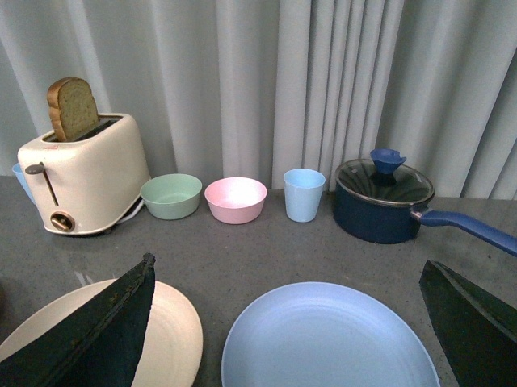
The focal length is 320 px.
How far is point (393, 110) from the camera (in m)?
0.64
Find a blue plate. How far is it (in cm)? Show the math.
Pixel: (327, 339)
Edges: (229, 334), (415, 334)
Size in pixels = 415 - 229 = 186 px
Real size ≈ 21.2 cm
Depth = focal length × real size / size in pixels = 320 × 21.2 / 186 = 36.5 cm
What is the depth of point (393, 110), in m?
0.64
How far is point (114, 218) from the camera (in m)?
0.56
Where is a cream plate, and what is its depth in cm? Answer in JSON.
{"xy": [174, 330], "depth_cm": 38.2}
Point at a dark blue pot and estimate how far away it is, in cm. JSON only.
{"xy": [384, 201], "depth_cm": 50.9}
